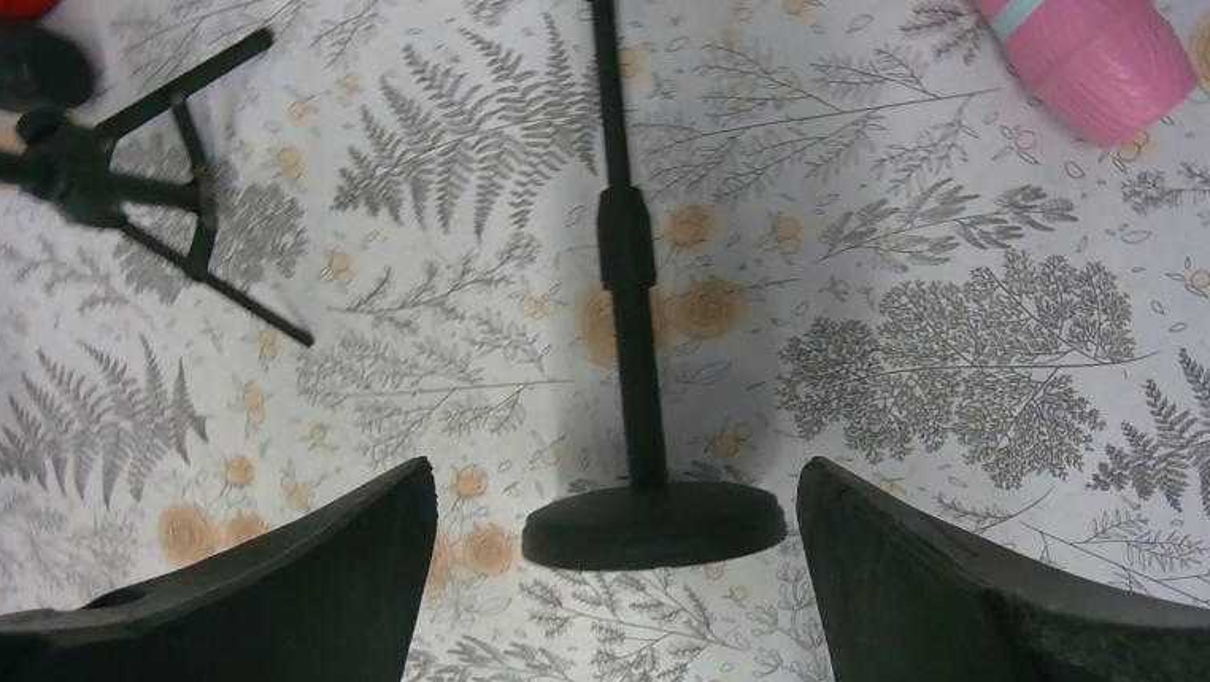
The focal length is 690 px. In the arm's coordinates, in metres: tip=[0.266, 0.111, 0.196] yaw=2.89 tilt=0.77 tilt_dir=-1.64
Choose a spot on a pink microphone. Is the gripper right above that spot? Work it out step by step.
Pink microphone: at (1096, 56)
Going straight down, the gripper lands at: (690, 379)
Offset right in the image ~ 0.152 m
Offset up in the image ~ 0.126 m
Image right, in the arm's axes = (cos(yaw), sin(yaw)) = (cos(2.89), sin(2.89)) = (-0.969, 0.249)
Image up, in the arm's axes = (-sin(yaw), cos(yaw)) = (-0.249, -0.969)
Move = offset right * image right + offset up * image up = 0.152 * (-0.969, 0.249) + 0.126 * (-0.249, -0.969) = (-0.179, -0.084) m
Target = tip + move = (0.266, 0.111) + (-0.179, -0.084) = (0.087, 0.027) m
Length of the move = sqrt((-0.179)**2 + (-0.084)**2) = 0.198 m
Lined up (within 0.02 m)? 0.198 >= 0.02, so no
